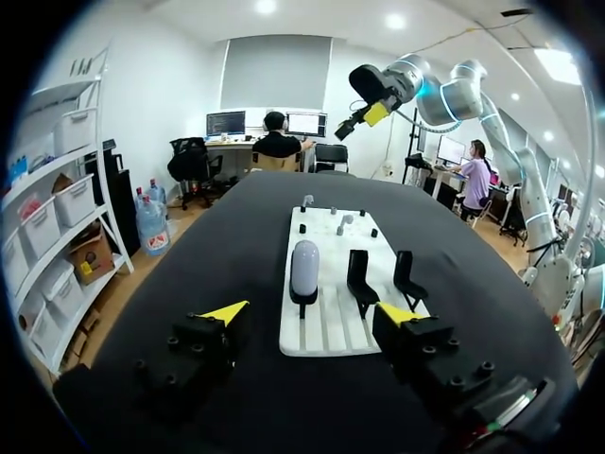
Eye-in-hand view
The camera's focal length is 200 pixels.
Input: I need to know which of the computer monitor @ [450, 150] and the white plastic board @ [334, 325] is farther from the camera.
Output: The computer monitor
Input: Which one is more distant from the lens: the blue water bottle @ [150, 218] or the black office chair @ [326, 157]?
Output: The black office chair
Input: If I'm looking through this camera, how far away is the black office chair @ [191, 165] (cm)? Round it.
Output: 164 centimetres
